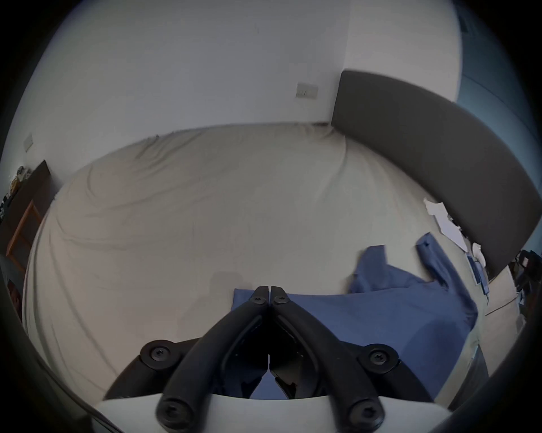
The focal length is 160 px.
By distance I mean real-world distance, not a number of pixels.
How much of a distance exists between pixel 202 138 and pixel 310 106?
2.606 feet

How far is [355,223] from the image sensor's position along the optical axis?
0.35m

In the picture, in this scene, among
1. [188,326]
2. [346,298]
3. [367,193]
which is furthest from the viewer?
[367,193]

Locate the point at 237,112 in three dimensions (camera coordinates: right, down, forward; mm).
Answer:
(-205, -633, 824)

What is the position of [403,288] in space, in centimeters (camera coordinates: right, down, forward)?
(26.4, 14.3, 22.9)

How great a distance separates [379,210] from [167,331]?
21.47 inches

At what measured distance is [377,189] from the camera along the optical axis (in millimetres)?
466

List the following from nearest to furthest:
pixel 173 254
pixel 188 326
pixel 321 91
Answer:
1. pixel 188 326
2. pixel 173 254
3. pixel 321 91

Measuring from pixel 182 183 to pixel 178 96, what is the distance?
2.113 feet

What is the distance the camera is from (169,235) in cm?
28.4

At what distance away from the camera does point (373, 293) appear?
9.01 inches

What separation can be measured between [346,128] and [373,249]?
100.0 centimetres

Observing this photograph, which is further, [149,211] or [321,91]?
[321,91]

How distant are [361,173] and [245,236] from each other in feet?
1.62

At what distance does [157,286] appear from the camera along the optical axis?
21.0cm

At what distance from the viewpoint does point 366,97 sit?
69.0 centimetres

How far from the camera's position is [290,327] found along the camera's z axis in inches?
2.57

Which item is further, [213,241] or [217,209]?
[217,209]

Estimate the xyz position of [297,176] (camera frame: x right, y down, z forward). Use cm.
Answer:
(7.7, -12.2, 46.4)

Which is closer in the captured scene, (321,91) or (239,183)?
(239,183)

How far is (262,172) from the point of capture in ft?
1.52

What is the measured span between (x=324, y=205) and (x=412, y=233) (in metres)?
0.28

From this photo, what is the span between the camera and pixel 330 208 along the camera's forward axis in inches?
14.91
